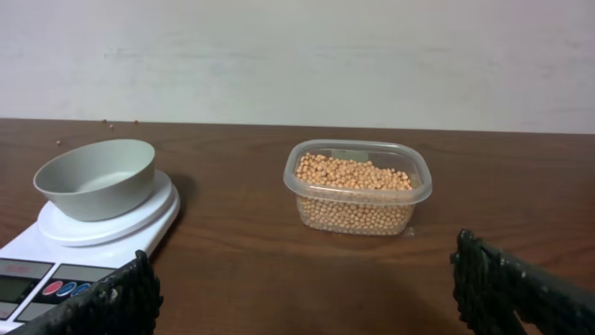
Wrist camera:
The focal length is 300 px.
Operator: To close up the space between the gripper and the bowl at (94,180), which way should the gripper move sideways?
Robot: left
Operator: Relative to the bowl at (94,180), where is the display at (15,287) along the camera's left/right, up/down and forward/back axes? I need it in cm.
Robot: left: 0.3cm, down: 9.3cm, back: 10.4cm
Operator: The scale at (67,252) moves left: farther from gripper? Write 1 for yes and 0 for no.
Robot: 1
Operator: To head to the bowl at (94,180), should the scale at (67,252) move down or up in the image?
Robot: up
